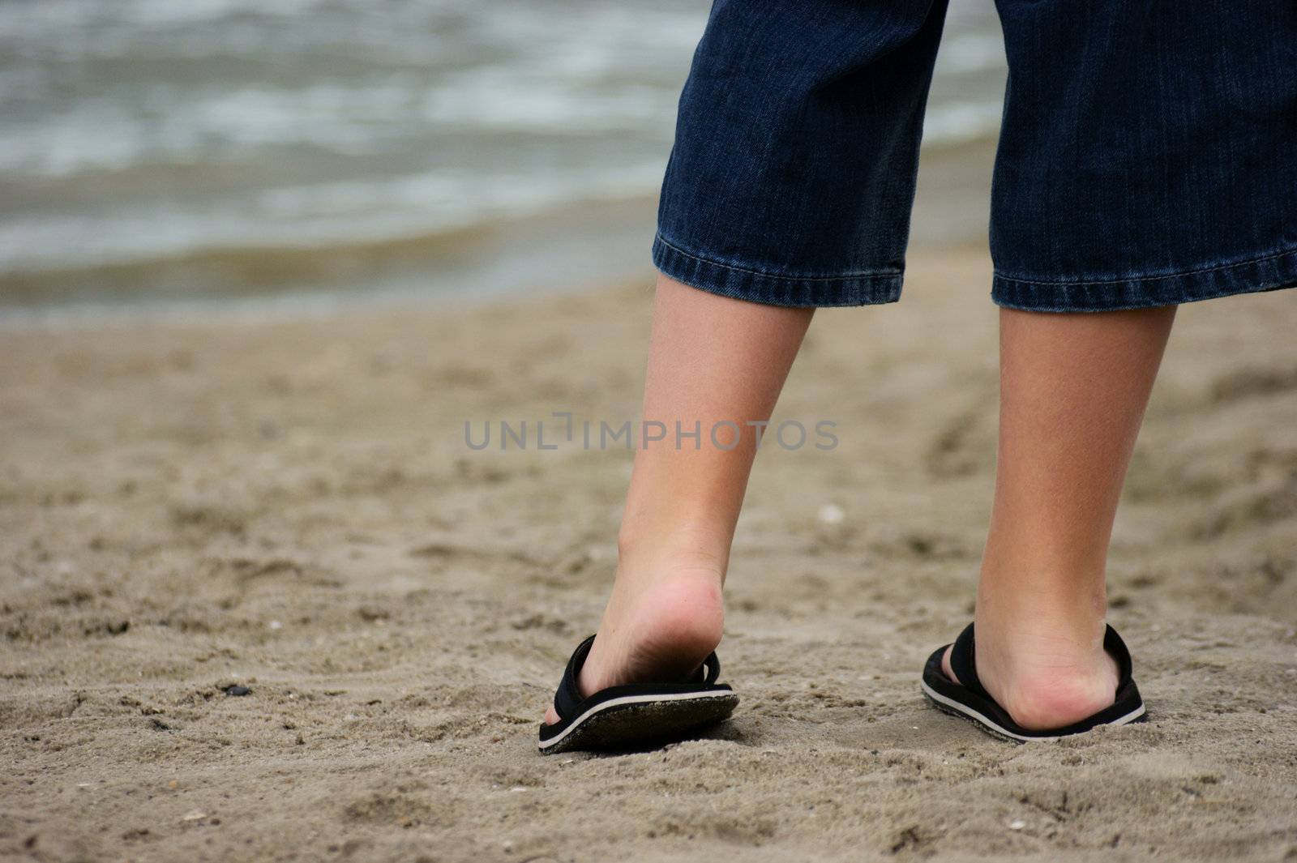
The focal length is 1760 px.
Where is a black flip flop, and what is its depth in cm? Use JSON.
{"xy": [999, 717], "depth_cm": 91.4}
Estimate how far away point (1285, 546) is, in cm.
121.6
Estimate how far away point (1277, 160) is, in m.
0.82
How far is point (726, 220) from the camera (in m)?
0.85
